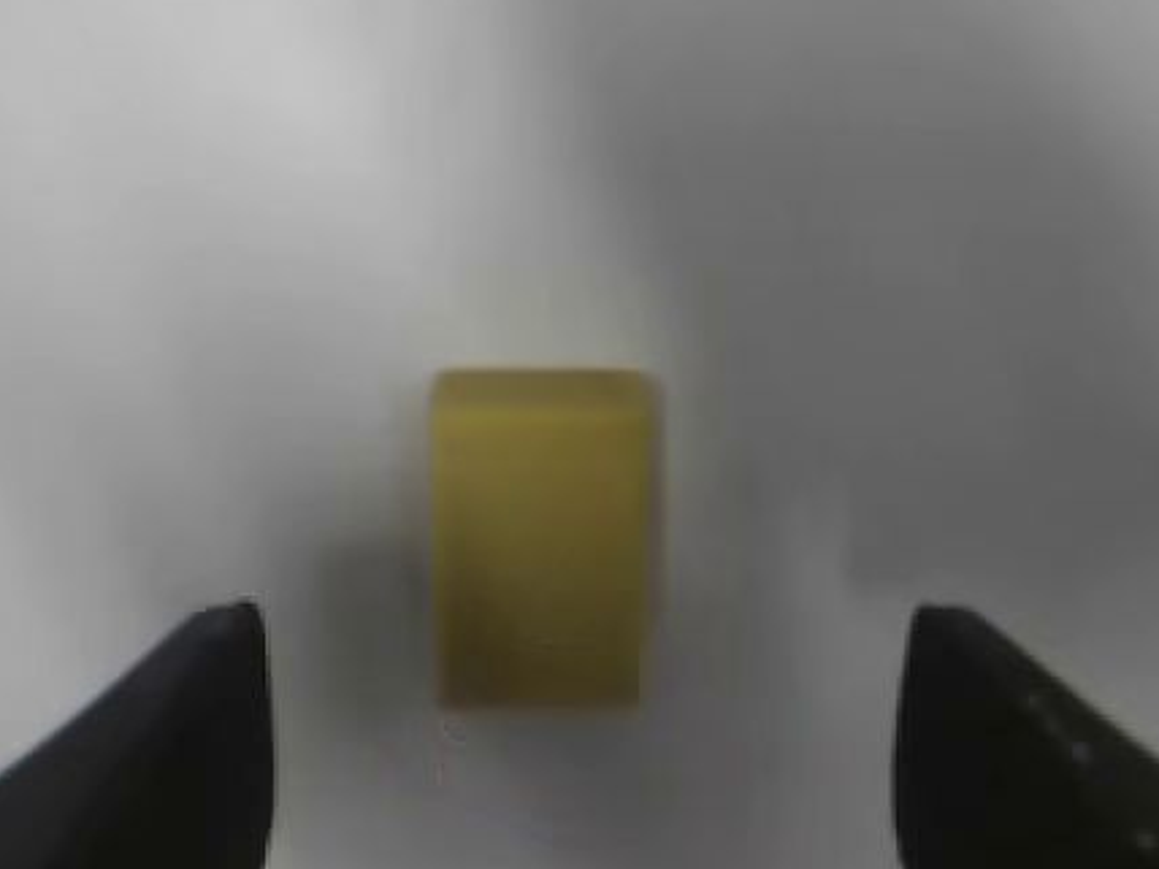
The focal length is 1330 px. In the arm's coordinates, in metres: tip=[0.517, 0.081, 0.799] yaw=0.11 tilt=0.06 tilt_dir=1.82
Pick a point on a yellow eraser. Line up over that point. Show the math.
Yellow eraser: pixel (545, 531)
Where the gripper would land: (580, 659)
Gap right in the picture ~ -0.004 m
Gap up in the picture ~ 0.013 m
Picture right, in the arm's axes = (cos(yaw), sin(yaw)) = (cos(0.11), sin(0.11)) = (0.994, 0.110)
Picture up, in the arm's axes = (-sin(yaw), cos(yaw)) = (-0.110, 0.994)
Move = gap right * picture right + gap up * picture up = -0.004 * (0.994, 0.110) + 0.013 * (-0.110, 0.994) = (-0.005, 0.012) m
New position = tip + move = (0.517, 0.081) + (-0.005, 0.012) = (0.512, 0.093) m
Distance to move = sqrt((-0.005)**2 + 0.012**2) = 0.013 m
Lined up to begin with (within 0.02 m)? 0.013 < 0.02, so yes
